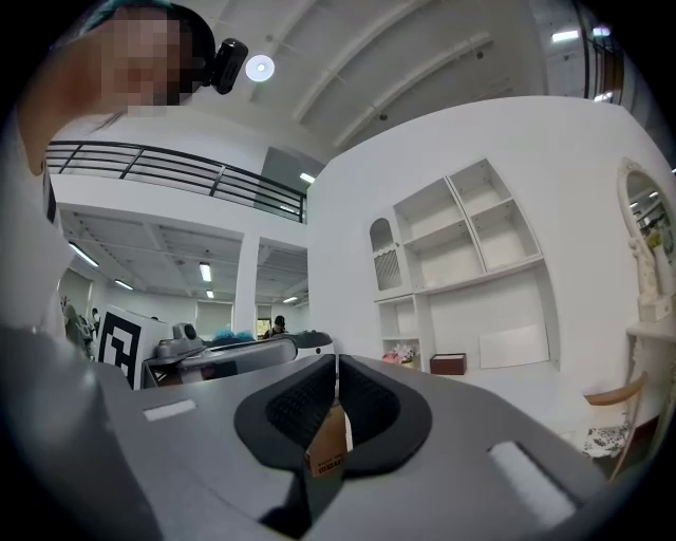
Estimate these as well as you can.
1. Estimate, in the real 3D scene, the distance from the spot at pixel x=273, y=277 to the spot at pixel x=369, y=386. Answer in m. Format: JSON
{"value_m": 4.49}
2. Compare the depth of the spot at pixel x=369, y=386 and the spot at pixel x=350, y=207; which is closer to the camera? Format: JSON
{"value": "spot at pixel x=369, y=386"}
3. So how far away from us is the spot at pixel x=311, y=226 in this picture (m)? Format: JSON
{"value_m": 2.55}
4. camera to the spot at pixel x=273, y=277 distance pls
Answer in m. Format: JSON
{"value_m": 4.18}
